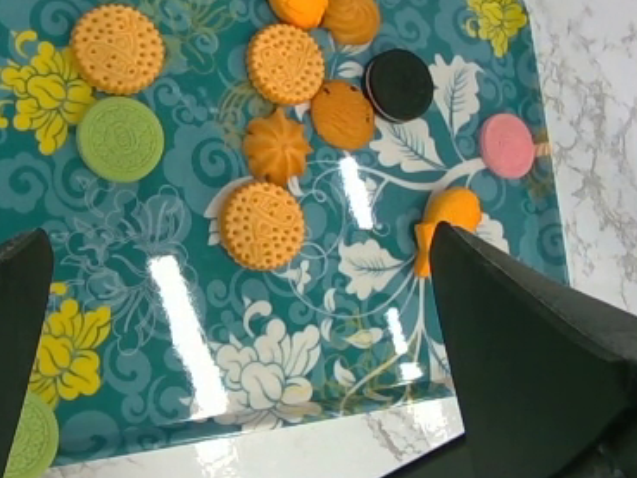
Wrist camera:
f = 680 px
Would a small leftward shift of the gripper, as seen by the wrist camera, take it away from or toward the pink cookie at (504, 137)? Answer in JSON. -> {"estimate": "away from"}
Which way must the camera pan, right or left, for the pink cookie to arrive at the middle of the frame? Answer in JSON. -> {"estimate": "right"}
